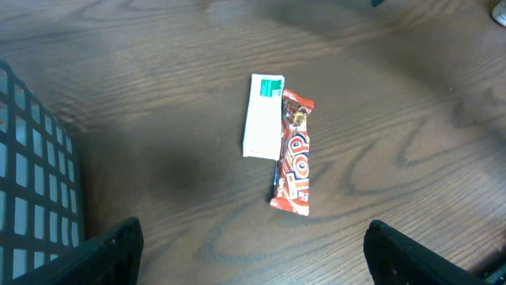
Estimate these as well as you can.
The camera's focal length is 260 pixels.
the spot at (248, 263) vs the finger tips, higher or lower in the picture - lower
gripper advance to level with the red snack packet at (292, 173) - 22.6 centimeters
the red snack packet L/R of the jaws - right
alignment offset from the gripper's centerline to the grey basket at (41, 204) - 17.4 centimeters to the left, then 6.5 centimeters down
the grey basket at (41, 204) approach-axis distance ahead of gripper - 9.3 centimeters
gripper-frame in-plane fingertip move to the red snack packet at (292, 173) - 5.2 centimeters to the right, then 12.0 centimeters down
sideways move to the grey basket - 17.4 centimeters to the left
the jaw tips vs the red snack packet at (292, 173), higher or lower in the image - lower
